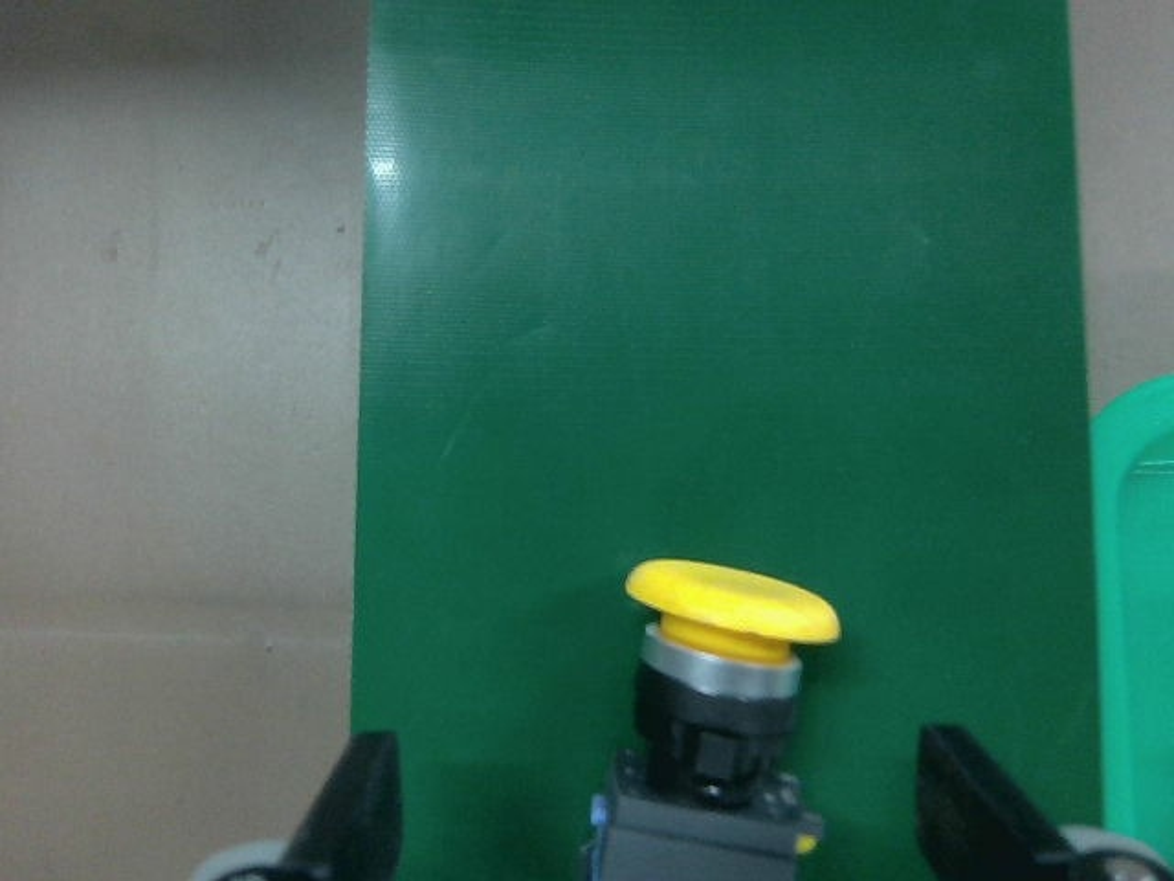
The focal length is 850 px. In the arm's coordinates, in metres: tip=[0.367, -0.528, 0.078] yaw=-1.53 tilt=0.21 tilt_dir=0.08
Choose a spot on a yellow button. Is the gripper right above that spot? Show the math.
Yellow button: pixel (729, 634)
Spot straight below the gripper: (655, 753)
Offset right in the image ~ 0.013 m
Offset up in the image ~ 0.023 m
Image right, in the arm's axes = (cos(yaw), sin(yaw)) = (cos(-1.53), sin(-1.53)) = (0.041, -0.999)
Image up, in the arm's axes = (-sin(yaw), cos(yaw)) = (0.999, 0.041)
Move = offset right * image right + offset up * image up = 0.013 * (0.041, -0.999) + 0.023 * (0.999, 0.041) = (0.024, -0.012) m
New position = tip + move = (0.367, -0.528) + (0.024, -0.012) = (0.391, -0.540) m
Length of the move = sqrt(0.024**2 + (-0.012)**2) = 0.027 m
Lined up (within 0.02 m)? 0.027 >= 0.02, so no
